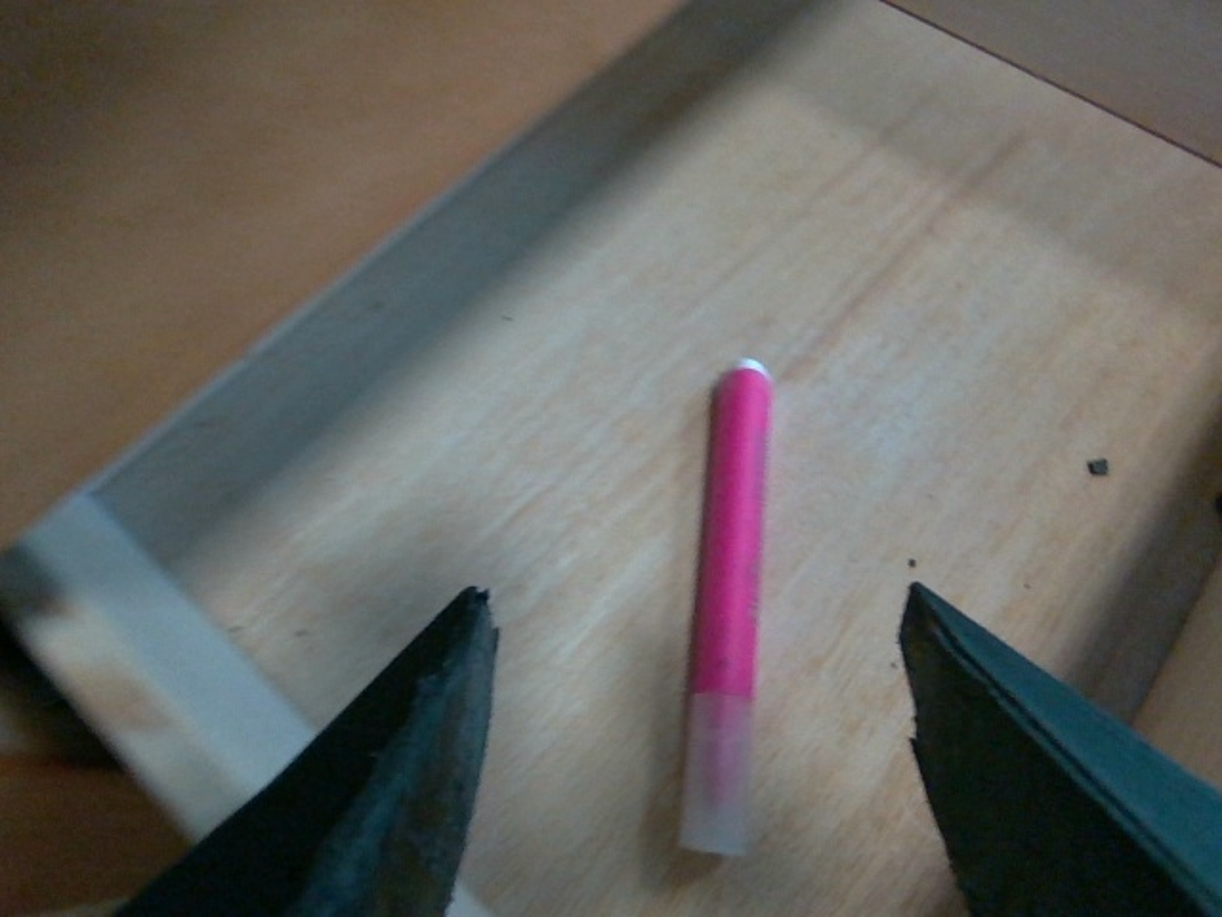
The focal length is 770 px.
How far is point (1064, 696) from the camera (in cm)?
7.7
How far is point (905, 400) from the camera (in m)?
0.230
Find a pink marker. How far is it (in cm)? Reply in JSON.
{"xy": [728, 593], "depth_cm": 19.5}
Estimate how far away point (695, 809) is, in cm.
17.8
